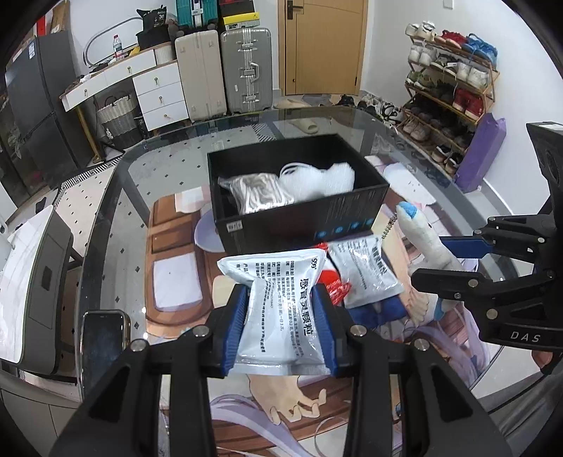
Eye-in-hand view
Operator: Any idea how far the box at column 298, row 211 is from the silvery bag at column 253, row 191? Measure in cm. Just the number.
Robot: 5.9
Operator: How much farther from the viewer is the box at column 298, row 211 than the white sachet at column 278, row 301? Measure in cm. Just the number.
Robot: 6.7
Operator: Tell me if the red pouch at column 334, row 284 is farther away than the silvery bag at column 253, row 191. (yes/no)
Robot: no
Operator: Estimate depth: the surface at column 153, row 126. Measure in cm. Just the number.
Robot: 129.0
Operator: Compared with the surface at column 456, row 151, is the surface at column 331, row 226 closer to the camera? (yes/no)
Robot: yes
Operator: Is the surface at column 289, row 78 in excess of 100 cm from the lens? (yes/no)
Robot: yes
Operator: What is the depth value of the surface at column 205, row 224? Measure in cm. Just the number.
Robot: 26.2
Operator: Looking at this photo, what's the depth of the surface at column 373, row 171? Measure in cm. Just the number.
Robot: 21.5
